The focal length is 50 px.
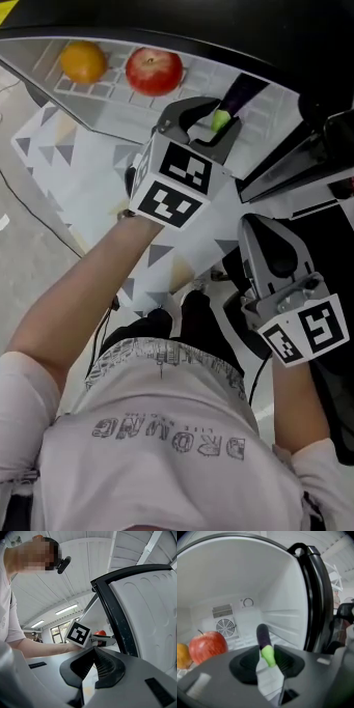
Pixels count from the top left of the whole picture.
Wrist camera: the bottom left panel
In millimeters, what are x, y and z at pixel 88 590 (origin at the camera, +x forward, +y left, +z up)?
(2289, 44, 1334)

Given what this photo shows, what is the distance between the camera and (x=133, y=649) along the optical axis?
8.1cm

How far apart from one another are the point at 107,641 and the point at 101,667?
0.409 feet

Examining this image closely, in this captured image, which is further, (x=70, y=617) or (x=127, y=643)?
(x=70, y=617)

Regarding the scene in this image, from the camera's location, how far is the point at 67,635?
14.7 centimetres

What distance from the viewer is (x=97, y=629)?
542 mm

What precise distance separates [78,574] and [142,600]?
6.567 feet

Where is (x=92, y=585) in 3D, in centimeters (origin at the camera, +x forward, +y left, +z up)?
(14.3, -1.0, 9.9)

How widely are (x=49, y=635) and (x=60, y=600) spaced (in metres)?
3.387

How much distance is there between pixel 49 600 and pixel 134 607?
9.146ft

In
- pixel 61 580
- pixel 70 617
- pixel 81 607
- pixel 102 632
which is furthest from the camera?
pixel 70 617

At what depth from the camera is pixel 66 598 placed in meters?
2.337

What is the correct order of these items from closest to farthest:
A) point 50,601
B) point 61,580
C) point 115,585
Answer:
point 115,585 → point 61,580 → point 50,601

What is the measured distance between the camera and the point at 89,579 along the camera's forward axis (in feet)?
5.798

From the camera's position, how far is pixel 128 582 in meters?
0.099

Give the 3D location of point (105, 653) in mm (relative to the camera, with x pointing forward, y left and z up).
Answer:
(77, -26, -55)

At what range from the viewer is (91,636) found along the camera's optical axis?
18.6cm

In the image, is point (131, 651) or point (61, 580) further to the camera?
point (61, 580)

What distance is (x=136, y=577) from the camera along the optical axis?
0.090 meters

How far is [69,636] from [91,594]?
9.403 feet

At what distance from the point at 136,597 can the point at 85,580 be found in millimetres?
2189

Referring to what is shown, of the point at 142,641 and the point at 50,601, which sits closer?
the point at 142,641

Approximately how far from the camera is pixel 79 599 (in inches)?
108.13
